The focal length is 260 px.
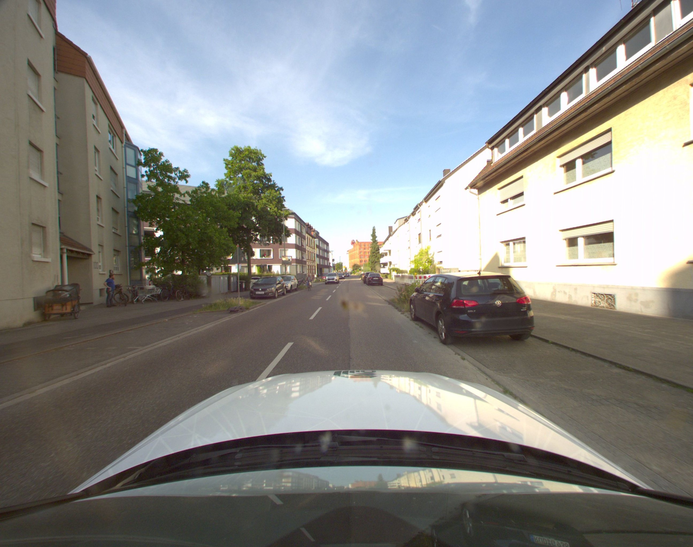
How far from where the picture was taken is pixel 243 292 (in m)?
23.8

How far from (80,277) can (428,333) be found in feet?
57.3

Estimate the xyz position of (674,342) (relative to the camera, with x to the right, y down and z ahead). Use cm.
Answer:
(563, 121, 451)

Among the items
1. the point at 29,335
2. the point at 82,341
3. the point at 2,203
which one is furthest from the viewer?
the point at 2,203

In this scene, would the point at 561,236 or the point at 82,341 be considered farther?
the point at 561,236

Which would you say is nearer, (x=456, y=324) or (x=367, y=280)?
(x=456, y=324)

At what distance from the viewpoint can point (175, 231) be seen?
1818cm

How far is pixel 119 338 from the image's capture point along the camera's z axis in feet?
22.1

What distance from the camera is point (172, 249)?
19.8 meters

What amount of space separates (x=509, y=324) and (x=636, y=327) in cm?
343

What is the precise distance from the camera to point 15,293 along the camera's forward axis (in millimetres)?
7981

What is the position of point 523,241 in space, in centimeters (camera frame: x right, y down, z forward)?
(812, -142, 1226)

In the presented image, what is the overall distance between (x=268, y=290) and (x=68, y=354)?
36.1ft

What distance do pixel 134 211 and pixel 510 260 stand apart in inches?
1055

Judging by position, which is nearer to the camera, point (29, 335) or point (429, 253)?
point (29, 335)

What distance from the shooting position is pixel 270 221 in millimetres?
29137

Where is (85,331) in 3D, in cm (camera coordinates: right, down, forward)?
(-761, 167, 742)

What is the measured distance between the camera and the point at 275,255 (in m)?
47.6

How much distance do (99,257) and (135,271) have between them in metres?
6.75

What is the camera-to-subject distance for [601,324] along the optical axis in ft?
19.6

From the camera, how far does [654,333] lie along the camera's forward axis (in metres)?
5.09

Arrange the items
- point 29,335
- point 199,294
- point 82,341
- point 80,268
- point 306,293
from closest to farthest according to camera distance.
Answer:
point 82,341
point 29,335
point 80,268
point 199,294
point 306,293

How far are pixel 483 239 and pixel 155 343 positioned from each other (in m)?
15.6
